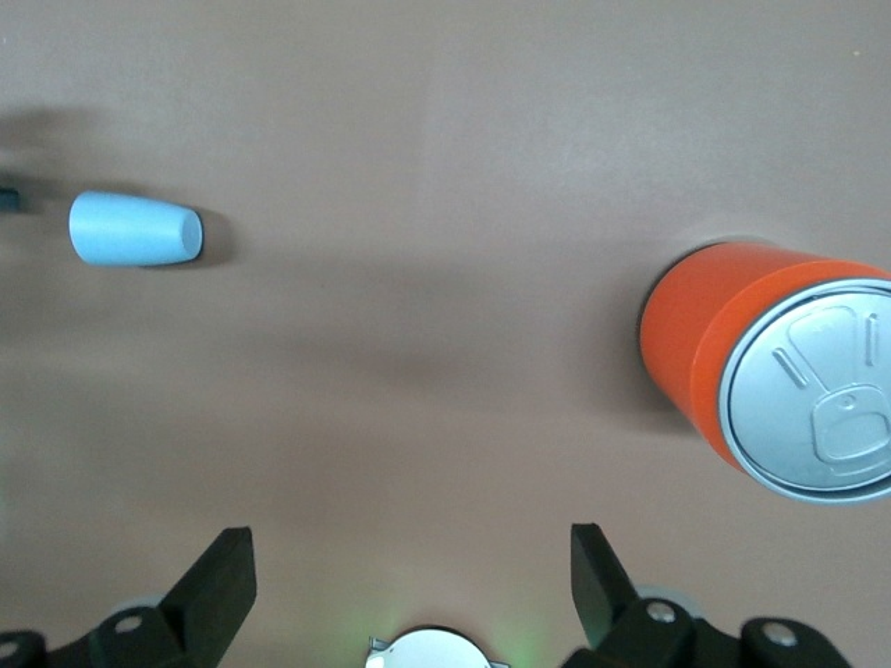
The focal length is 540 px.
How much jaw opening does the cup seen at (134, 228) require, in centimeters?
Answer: 7.4 centimeters.
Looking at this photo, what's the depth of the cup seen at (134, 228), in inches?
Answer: 21.2 inches.
